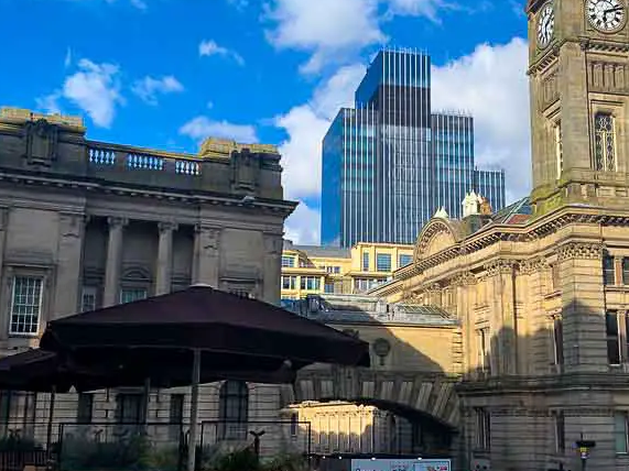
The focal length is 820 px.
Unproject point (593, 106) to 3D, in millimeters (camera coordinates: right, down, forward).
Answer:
(15258, -7083, 43983)

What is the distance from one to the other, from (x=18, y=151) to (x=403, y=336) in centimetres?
2364

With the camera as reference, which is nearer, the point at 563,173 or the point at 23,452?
the point at 23,452

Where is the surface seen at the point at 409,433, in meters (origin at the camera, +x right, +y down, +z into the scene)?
(6.73, 14.00, 57.44)

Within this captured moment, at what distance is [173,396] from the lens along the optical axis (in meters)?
38.6

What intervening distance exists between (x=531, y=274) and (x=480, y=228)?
17.2 ft

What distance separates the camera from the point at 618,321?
41296 millimetres

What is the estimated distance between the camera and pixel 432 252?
189 feet

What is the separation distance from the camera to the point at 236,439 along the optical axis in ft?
36.2

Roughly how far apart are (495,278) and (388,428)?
1968 centimetres

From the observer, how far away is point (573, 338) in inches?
1592

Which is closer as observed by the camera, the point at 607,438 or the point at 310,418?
the point at 607,438

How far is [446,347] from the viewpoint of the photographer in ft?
163

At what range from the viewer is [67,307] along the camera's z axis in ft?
122

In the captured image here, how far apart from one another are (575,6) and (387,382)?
77.6 ft

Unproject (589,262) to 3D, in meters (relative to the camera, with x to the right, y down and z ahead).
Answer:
(14.18, 1.39, 41.25)

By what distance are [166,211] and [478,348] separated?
20.1m

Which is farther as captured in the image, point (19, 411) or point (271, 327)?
point (19, 411)

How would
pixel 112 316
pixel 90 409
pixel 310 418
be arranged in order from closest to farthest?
1. pixel 112 316
2. pixel 90 409
3. pixel 310 418

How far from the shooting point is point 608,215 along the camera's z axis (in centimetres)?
4159

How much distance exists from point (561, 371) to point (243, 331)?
1395 inches

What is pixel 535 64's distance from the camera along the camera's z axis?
1867 inches

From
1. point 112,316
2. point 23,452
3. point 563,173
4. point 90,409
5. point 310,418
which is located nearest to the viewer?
point 112,316
